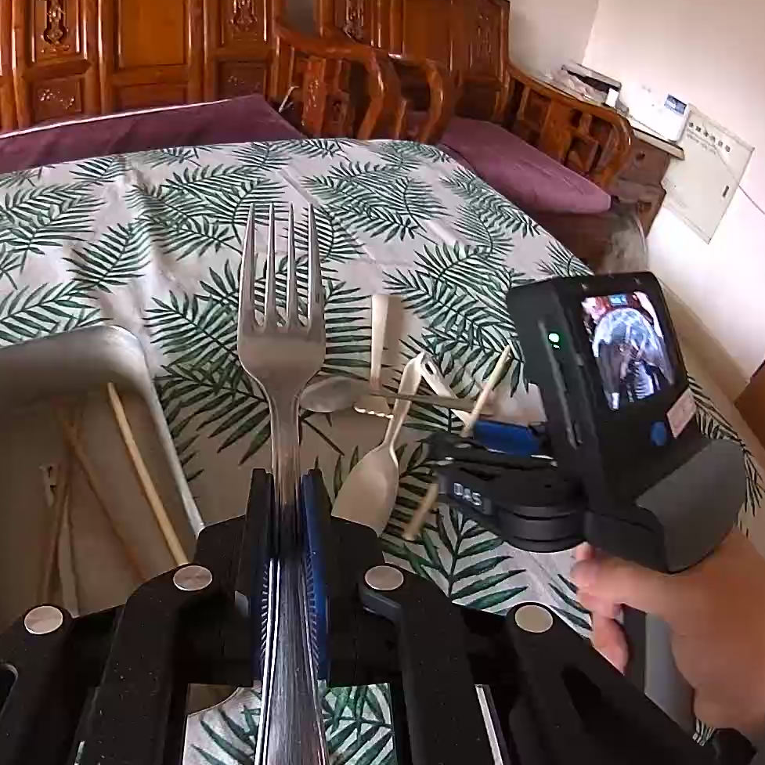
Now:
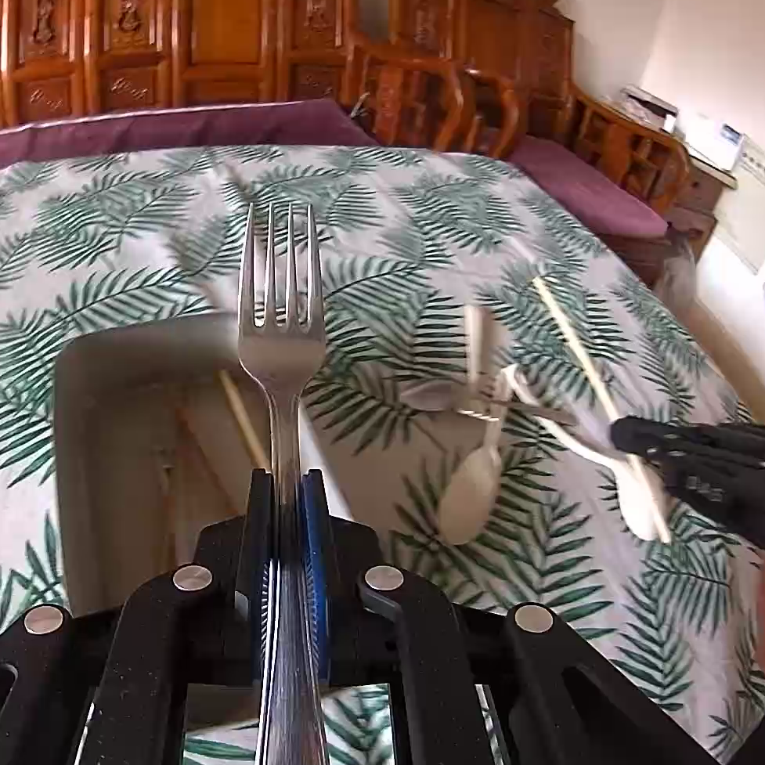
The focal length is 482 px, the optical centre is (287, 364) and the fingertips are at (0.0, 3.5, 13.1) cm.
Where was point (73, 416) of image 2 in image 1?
out of view
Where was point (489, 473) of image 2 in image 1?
[386, 474]
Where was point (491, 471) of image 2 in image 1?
[389, 472]
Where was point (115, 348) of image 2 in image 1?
[0, 369]
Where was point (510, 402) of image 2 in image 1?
[416, 395]
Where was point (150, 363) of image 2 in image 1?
[36, 381]
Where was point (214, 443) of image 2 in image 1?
[98, 457]
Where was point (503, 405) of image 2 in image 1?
[407, 399]
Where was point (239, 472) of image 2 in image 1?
[122, 485]
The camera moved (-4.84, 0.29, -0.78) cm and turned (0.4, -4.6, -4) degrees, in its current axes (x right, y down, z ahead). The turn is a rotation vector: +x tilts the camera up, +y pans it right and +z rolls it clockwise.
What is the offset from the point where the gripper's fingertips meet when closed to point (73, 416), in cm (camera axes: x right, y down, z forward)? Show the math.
In image 1: out of view, so can't triangulate
Depth by eye ≈ 24.4 cm
Right of the camera ≈ -11.7 cm
Down from the camera ≈ 2.8 cm
From the fingertips = (right, down, depth) − fingertips = (-11.7, 2.8, 24.4) − (0.0, 3.5, 13.1) = (-11.7, -0.7, 11.3) cm
Is that point where the fingertips would close? no
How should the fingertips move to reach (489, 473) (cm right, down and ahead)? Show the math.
In image 1: (386, 474)
Lens distortion: too large to triangulate
Depth by eye ≈ 26.3 cm
Right of the camera ≈ 12.0 cm
Down from the camera ≈ 6.4 cm
From the fingertips = (right, down, depth) − fingertips = (12.0, 6.4, 26.3) − (0.0, 3.5, 13.1) = (12.0, 2.9, 13.2) cm
Is that point where the fingertips would close? no
